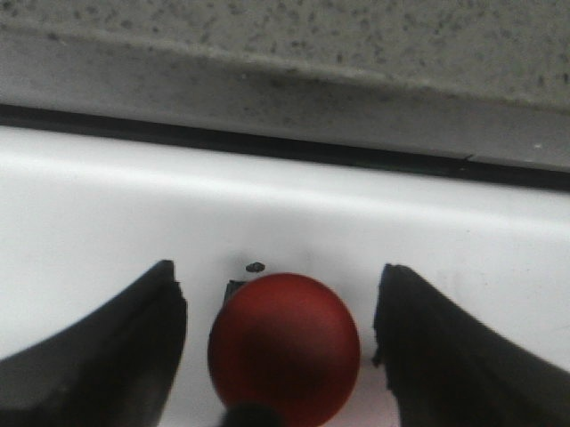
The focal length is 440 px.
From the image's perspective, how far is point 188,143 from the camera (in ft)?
0.645

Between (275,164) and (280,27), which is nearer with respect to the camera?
(280,27)

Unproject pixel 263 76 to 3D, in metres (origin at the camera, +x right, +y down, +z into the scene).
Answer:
(-0.006, -0.030, 0.110)

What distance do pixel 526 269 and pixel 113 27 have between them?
19.4cm

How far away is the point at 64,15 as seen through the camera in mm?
101

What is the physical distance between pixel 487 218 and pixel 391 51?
0.126 meters

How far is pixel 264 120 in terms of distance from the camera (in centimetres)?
14.0

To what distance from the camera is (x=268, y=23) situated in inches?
4.18

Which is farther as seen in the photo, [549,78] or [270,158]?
[270,158]

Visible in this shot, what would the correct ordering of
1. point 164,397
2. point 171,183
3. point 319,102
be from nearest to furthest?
point 164,397 → point 319,102 → point 171,183

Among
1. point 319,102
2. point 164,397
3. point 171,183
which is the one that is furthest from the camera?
point 171,183

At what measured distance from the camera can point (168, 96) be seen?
130mm

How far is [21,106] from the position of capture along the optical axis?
18.7 cm

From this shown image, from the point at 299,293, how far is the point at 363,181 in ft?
0.327

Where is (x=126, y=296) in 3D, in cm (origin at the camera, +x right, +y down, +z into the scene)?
(-3.3, 2.2, 9.2)

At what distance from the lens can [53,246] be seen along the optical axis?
7.10 inches

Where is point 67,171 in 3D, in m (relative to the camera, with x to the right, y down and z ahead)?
(-0.093, -0.010, 0.188)

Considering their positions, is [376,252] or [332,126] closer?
[332,126]

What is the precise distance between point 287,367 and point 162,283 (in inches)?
1.42

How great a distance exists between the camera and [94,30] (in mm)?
102

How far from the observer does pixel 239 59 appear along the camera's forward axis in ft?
0.346

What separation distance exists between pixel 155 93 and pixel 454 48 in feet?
0.273

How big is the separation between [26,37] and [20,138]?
9.9cm
